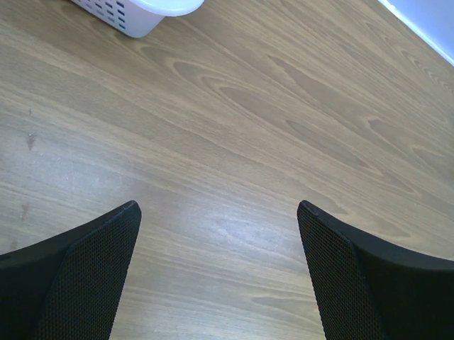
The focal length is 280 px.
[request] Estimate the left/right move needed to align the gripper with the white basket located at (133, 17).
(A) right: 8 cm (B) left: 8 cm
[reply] B
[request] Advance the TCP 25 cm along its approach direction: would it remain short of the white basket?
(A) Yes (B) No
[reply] B
